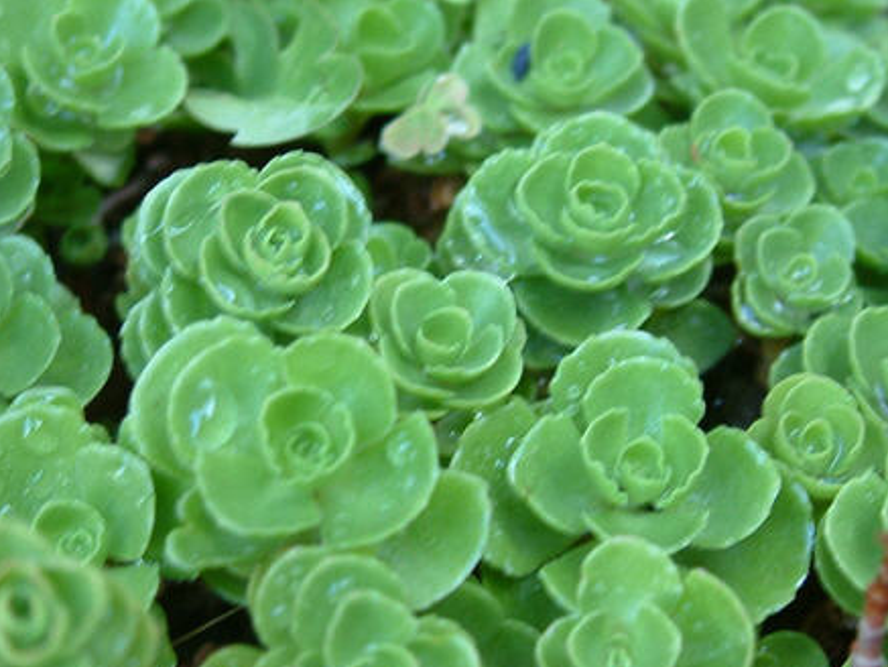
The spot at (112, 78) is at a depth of 0.31m.
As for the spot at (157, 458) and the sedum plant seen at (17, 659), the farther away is the spot at (157, 458).
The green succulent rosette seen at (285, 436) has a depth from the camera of 0.25m.
